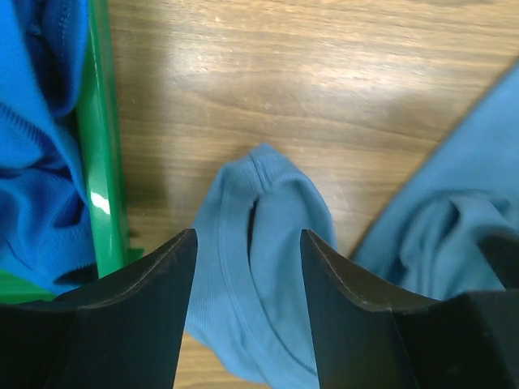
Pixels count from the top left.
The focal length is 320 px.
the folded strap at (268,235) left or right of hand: right
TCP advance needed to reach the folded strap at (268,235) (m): 0.026
